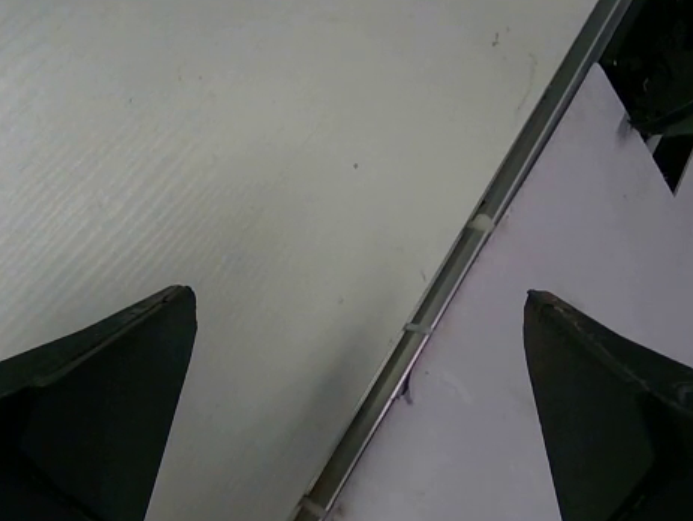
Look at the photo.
Which of the two, the surface at column 514, row 18 or the surface at column 255, row 54, is further from the camera?
the surface at column 514, row 18
Report the depth value at the surface at column 368, row 511. Roughly is fine.
27 cm
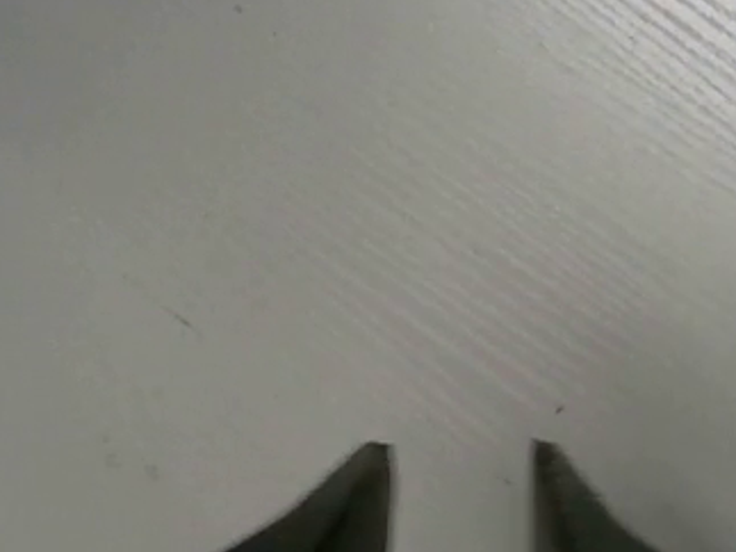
Which of the two, the surface at column 721, row 375 or the surface at column 90, row 55, is further from the camera?
the surface at column 90, row 55
Report the depth value at the surface at column 370, row 334. Roughly is fine.
27 cm
